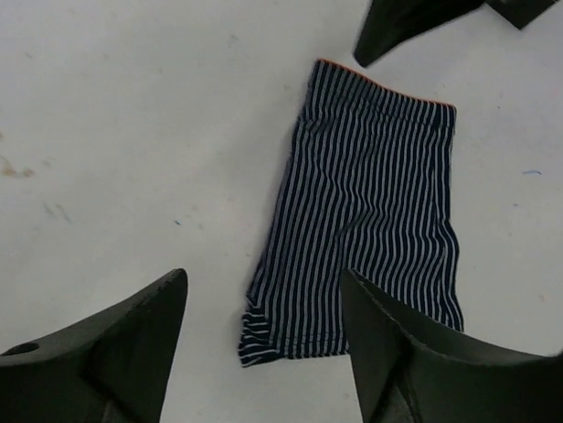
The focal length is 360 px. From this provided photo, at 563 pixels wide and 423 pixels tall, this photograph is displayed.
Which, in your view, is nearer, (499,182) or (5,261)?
(5,261)

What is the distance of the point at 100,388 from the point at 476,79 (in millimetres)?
438

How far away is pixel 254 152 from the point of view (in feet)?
1.038

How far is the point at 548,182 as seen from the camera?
381 mm

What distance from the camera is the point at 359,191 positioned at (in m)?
0.326

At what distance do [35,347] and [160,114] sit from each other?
10.31 inches

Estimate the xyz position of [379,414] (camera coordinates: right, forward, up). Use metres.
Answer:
(0.026, 0.092, -0.053)

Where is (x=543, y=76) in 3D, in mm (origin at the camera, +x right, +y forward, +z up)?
(302, 406, 156)

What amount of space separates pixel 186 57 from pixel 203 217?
0.145m

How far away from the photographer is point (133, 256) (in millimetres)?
281

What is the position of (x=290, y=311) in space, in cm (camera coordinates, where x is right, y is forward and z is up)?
(0.7, 29.2, -8.2)

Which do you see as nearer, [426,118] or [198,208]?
[198,208]

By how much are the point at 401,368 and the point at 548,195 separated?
1.322ft

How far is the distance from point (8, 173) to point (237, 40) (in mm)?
220

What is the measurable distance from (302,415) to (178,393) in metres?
0.102

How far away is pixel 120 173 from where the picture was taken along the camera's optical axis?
11.40 inches

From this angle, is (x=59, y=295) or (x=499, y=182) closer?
(x=59, y=295)

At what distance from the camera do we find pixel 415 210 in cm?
33.7

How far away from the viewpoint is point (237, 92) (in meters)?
0.323

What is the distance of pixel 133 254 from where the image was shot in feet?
0.922

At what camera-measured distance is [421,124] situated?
13.90 inches
